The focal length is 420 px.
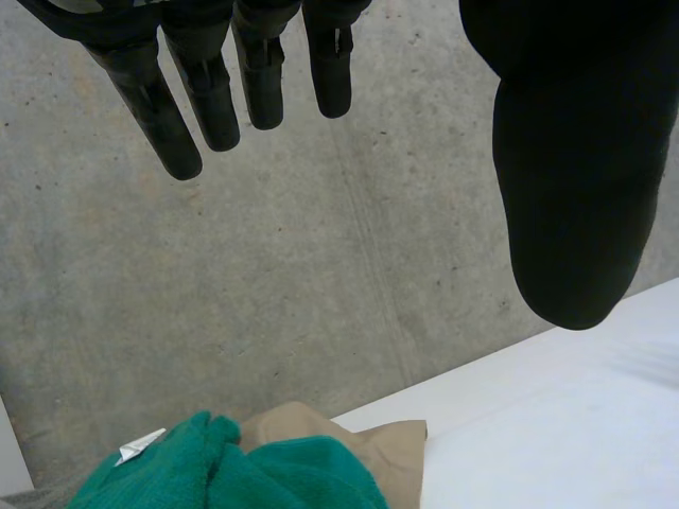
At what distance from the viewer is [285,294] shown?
663 mm

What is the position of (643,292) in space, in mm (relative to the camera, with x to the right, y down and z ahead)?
(601, 68, 819)

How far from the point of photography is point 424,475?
17.75 inches

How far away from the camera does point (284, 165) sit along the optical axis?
662 millimetres

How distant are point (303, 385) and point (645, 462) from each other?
0.447 metres

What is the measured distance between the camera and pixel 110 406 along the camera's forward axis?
0.604 metres

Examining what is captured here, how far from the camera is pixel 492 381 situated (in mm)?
631

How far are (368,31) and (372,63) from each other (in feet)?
0.176

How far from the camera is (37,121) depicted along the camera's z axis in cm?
58.0

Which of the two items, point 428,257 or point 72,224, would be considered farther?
point 428,257

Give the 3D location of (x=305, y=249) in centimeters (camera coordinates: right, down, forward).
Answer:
(-5.7, -1.3, 67.0)

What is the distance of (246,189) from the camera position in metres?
0.648

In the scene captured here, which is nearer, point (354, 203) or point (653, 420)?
point (653, 420)

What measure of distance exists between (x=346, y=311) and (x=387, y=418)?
177mm

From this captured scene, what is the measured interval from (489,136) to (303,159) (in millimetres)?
341

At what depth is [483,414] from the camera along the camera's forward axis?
543 mm
